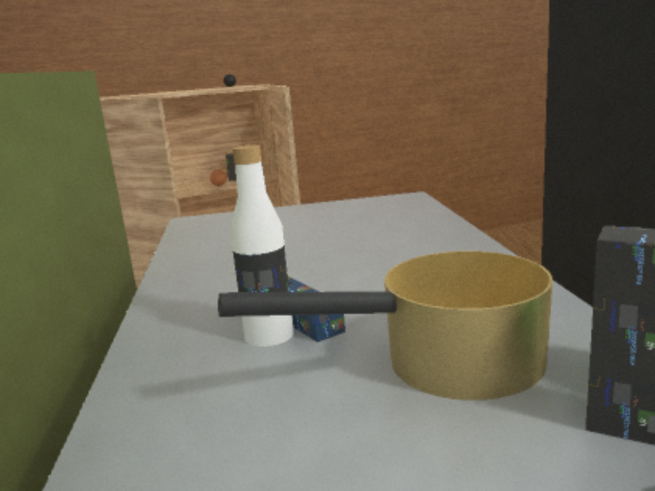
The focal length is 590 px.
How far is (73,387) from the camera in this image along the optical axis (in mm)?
910

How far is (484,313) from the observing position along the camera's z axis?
527 mm

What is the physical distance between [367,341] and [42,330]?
0.45 meters

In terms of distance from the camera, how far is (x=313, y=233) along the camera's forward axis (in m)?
1.15

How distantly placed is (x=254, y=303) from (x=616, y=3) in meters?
0.99

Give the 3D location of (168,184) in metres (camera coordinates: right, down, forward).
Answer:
(-0.413, -0.161, 1.581)

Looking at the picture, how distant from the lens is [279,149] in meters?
1.82

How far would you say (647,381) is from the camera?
45.8 centimetres

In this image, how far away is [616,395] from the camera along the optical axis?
474mm

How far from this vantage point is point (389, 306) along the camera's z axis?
57.7 centimetres

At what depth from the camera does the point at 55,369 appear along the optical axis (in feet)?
2.77

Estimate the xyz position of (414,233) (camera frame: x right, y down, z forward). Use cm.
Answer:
(16.3, -2.2, 109.9)

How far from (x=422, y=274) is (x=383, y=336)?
0.09 metres

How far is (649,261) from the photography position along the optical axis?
1.417 ft

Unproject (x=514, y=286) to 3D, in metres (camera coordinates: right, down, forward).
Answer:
(0.212, 0.047, 0.662)
